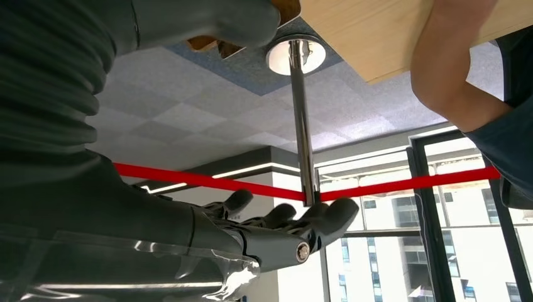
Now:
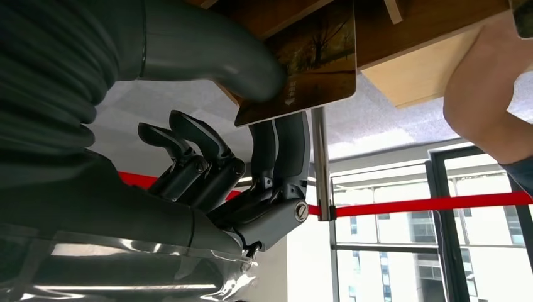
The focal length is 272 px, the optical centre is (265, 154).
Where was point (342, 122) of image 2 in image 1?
[324, 111]
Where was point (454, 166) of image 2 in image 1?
[434, 152]
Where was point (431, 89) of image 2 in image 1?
[398, 64]
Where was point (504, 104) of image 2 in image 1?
[463, 74]
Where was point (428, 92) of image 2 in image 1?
[395, 66]
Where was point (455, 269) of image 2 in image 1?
[437, 250]
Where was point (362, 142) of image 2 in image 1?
[346, 132]
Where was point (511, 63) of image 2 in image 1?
[463, 31]
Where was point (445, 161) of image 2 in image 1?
[425, 147]
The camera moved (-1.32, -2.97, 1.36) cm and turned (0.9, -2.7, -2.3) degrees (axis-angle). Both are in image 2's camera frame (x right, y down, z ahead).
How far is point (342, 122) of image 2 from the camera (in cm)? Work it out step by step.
Match in image 1: (324, 111)
Lens distortion: small
Corrected for the turn = (324, 111) rotated by (-0.9, 2.7, 2.3) degrees = (339, 118)
Parallax in y = 118 − 122 = -4 px, too small to triangulate
Depth ≈ 228.8 cm
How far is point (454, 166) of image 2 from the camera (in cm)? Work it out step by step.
Match in image 1: (434, 152)
Lens distortion: small
Corrected for the turn = (434, 152) rotated by (-0.9, 2.7, 2.3) degrees = (452, 164)
Parallax in x = 452 − 454 = -2 px, too small to triangulate
Depth ≈ 283.4 cm
